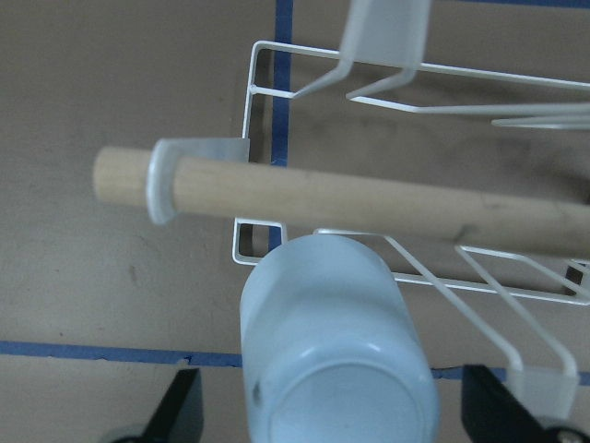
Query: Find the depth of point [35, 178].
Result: 10.7in
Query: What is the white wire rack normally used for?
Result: Holding or hanging things
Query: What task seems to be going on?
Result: The gripper seems to be handling a white rounded object next to a wire rack.
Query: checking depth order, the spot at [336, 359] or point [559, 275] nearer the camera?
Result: the spot at [336, 359]
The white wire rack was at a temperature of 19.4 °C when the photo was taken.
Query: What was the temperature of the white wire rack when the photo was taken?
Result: 19.4 °C
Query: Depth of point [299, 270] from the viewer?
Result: 6.2in
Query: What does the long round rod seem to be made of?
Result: Wood
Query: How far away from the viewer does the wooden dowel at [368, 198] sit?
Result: 3.7in
